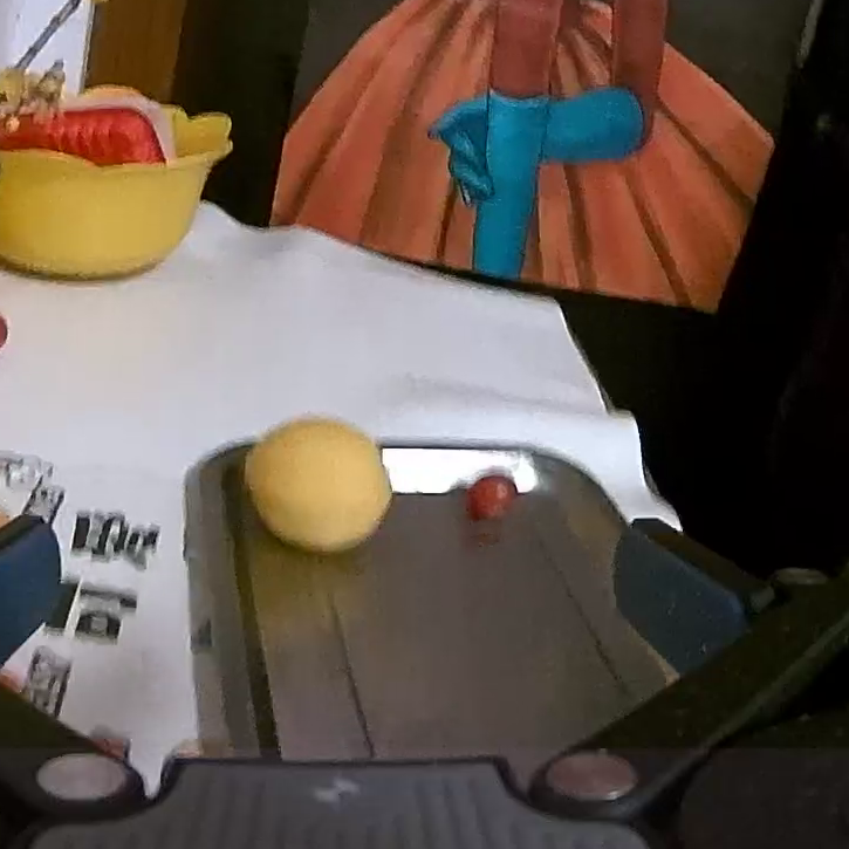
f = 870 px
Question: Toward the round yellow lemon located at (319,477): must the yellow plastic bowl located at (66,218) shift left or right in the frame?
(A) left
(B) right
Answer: B

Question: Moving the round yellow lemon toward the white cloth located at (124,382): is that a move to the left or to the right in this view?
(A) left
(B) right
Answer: A

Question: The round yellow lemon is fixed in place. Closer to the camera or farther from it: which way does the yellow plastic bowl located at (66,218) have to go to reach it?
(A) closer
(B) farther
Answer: A

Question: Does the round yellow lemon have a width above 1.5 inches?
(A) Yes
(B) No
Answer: A

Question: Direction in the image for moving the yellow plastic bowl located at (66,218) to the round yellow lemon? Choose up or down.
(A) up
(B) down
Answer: B

